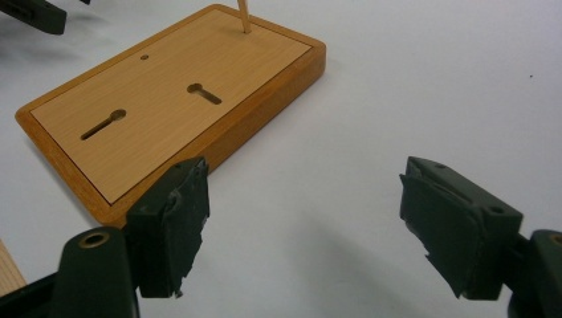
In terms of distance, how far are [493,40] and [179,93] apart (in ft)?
0.775

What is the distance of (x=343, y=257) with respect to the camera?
0.437 feet

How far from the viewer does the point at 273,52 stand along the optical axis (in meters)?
0.196

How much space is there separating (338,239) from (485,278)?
0.248 ft

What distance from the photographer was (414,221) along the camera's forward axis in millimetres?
87

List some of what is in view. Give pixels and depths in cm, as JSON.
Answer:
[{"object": "peg", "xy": [244, 16], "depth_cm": 20.6}, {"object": "board", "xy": [159, 100], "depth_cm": 17.5}]

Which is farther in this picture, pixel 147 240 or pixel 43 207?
pixel 43 207

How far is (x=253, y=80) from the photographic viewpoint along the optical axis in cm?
18.0

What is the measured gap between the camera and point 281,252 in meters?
0.137

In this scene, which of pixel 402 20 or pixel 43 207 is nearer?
pixel 43 207

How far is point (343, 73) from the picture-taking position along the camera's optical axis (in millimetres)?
211

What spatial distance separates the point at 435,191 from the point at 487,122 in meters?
0.131

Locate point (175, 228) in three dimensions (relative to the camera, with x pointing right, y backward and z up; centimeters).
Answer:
(-2.6, -7.1, -1.7)

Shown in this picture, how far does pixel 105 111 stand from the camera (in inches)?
6.79

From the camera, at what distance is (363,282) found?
0.414 ft

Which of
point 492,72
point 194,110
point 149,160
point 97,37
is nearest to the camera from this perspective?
point 149,160

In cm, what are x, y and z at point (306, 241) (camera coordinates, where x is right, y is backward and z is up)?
(1.3, -13.9, -4.0)

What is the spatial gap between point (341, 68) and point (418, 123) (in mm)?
71
